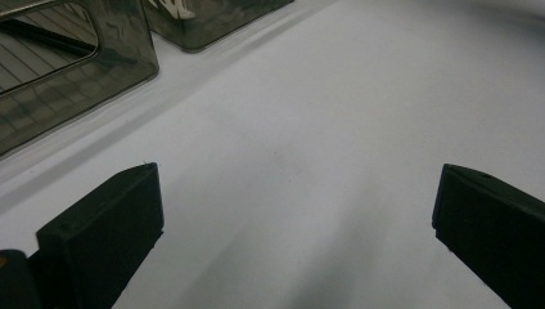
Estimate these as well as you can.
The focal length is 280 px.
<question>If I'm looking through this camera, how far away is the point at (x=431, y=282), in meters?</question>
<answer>roughly 0.125 meters</answer>
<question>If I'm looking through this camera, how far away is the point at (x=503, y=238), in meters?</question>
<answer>roughly 0.065 meters</answer>
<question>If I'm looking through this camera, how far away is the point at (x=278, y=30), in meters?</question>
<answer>roughly 0.250 meters</answer>
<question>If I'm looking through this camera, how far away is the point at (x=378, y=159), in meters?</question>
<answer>roughly 0.168 meters</answer>
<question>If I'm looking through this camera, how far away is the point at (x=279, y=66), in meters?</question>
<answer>roughly 0.217 meters</answer>
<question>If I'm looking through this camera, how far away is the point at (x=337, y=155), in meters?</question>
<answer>roughly 0.167 meters</answer>
